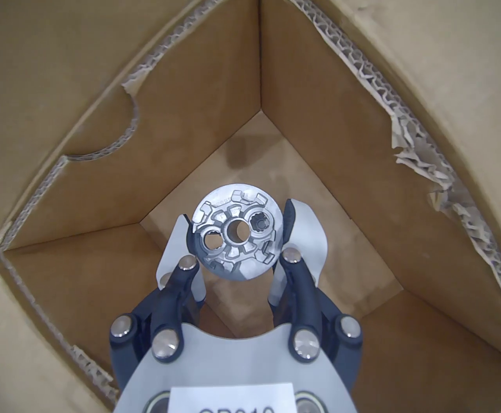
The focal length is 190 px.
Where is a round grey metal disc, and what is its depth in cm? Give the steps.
Location: (240, 257)
Opposite edges: (237, 184), (237, 280)
Apparent size = 280 − 184 = 96 px
Physical size ≈ 5.8 cm
Depth = focal length × physical size / apparent size = 190 × 5.8 / 96 = 11.5 cm
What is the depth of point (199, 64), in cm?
11.7
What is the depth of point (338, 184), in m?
0.199
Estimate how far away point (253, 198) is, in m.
0.118
